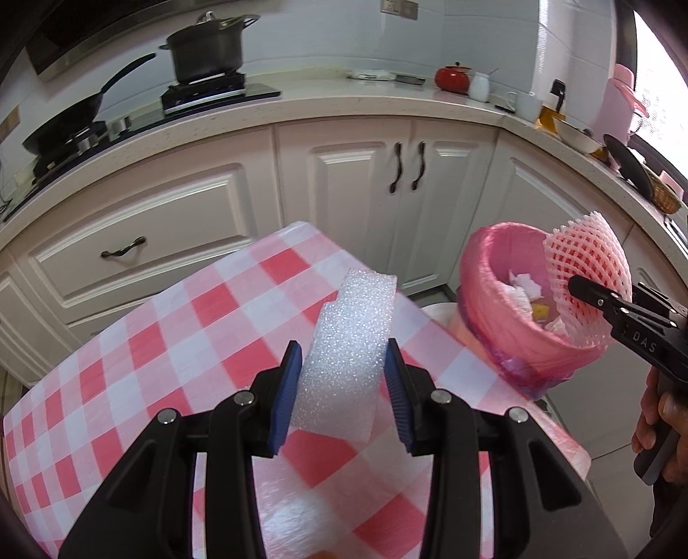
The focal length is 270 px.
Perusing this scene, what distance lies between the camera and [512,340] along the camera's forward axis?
0.818 ft

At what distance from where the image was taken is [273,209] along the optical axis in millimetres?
530

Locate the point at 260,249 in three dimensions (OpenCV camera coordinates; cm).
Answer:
(-12.8, -5.2, 40.0)

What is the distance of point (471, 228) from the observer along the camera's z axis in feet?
2.652

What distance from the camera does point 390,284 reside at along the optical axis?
0.448ft

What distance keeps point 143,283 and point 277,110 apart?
1.589 feet

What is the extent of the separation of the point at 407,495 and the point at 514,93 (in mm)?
976

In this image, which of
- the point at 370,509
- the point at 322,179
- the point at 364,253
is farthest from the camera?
the point at 364,253

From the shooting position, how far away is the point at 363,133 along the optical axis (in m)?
0.475

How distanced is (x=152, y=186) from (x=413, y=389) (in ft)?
1.716

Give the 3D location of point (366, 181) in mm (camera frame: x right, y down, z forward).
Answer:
(53, -227, 566)

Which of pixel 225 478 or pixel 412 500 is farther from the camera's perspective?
pixel 412 500

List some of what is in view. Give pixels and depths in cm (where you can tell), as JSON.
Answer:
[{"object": "net", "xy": [589, 271]}, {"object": "red jar", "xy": [452, 78], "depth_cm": 69.2}, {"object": "white foam block", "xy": [348, 353], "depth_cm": 11.9}, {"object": "checked table", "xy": [172, 327], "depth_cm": 29.5}, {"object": "bin", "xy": [486, 275], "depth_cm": 26.8}, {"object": "pan", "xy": [65, 125]}]

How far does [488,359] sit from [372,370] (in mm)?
240

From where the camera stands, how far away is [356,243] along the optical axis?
2.299 feet

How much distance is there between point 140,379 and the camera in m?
0.239

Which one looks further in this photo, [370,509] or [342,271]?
[342,271]

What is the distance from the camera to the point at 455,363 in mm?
277
